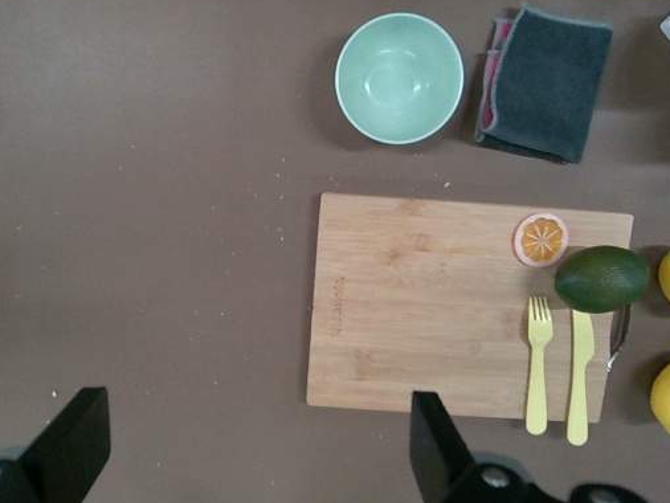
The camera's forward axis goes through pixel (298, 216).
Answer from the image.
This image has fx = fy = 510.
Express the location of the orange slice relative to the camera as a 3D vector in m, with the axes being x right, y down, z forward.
0.252, 0.022, 0.530
